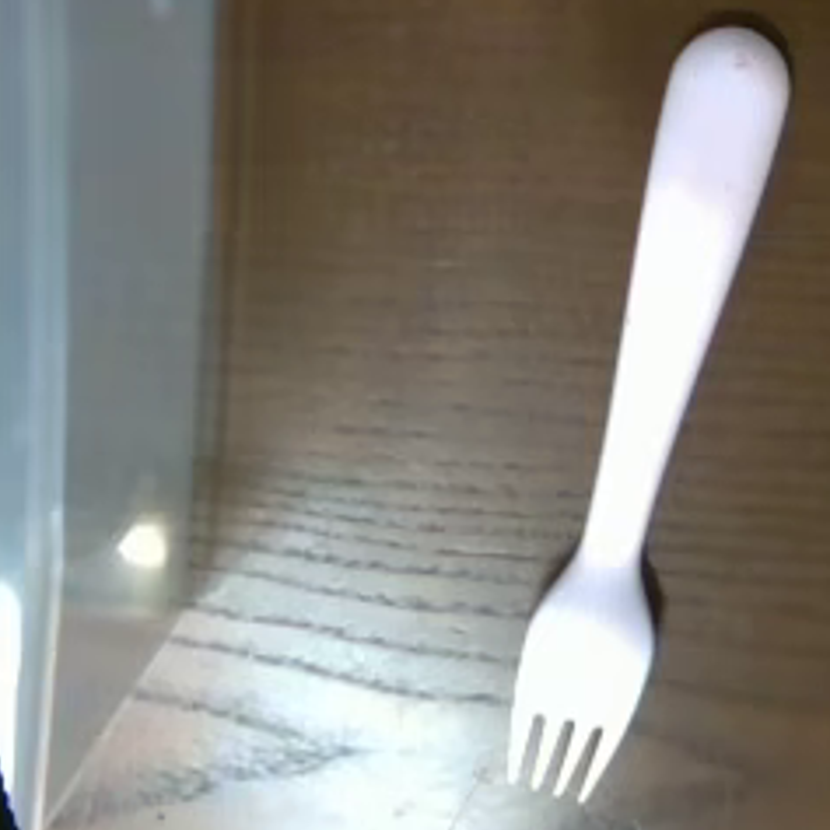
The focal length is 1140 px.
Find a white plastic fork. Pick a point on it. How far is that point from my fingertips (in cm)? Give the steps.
Where the fingertips would meet: pixel (516, 826), depth ≈ 9.5 cm
White plastic fork: pixel (586, 653), depth ≈ 22.6 cm
Forward = object depth - fingertip depth = 22.6 - 9.5 = 13.1 cm
Right of the fingertips ≈ 1.4 cm
Down from the fingertips ≈ 1.4 cm
Straight-line distance = sqrt(forward^2 + right^2 + down^2) = sqrt(13.1^2 + 1.4^2 + 1.4^2) = 13.2 cm
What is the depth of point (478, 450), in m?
0.228
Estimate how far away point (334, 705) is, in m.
0.242
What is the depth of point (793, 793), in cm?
23.9
